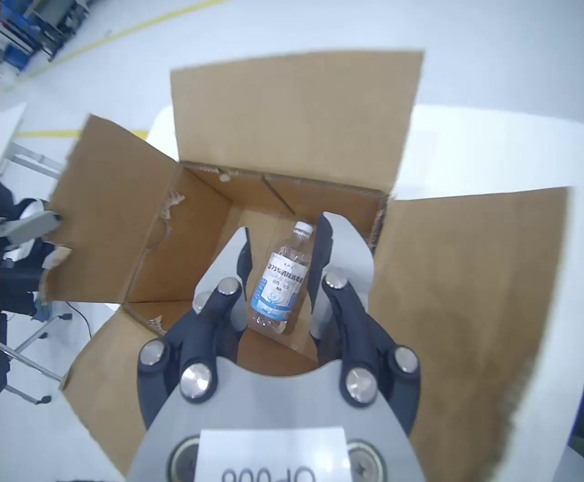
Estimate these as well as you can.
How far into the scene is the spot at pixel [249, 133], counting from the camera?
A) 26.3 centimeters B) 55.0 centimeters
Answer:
A)
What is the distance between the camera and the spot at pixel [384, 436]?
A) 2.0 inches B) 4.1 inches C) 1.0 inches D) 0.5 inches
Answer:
A)
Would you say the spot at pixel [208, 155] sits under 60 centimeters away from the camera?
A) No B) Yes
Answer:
B)
